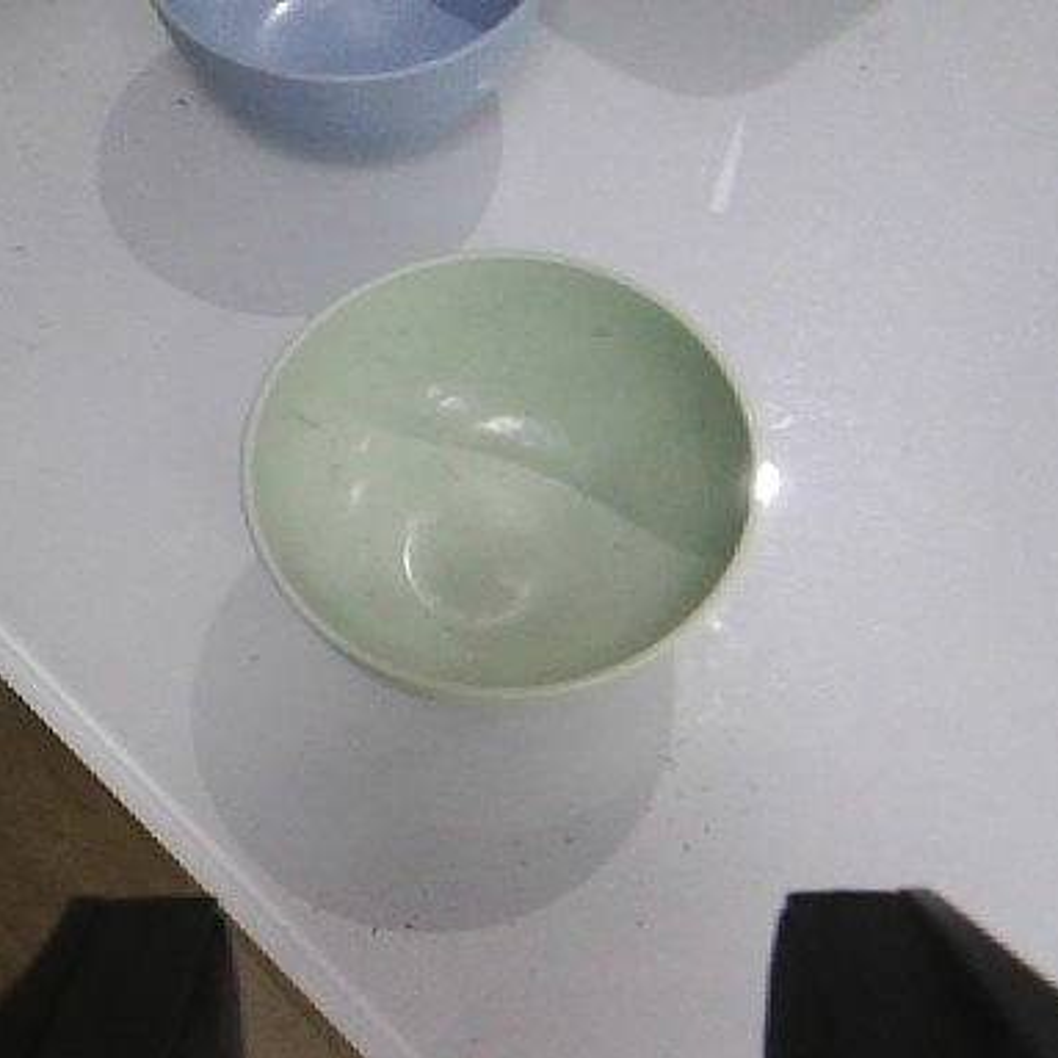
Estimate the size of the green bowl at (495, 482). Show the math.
Actual size ~ 12.8 cm
Edges: (244, 475), (749, 475)
Size in pixels = 749 - 244 = 505 px
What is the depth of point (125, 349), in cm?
43.6
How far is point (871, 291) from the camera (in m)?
0.449
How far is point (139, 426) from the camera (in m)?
0.424
